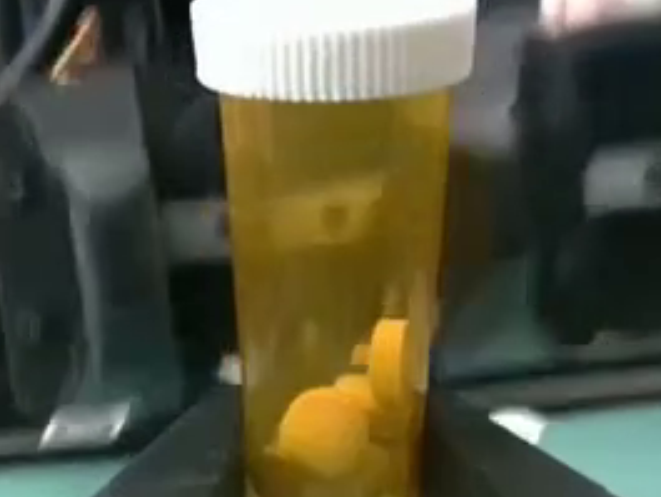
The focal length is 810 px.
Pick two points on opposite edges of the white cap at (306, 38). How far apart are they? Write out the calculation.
Real span ≈ 2.7 cm
Edges: (193, 38), (472, 38)
Span in pixels = 472 − 193 = 279 px
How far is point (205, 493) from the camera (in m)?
0.074
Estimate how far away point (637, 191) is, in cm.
15.2
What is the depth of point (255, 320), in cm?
8.9
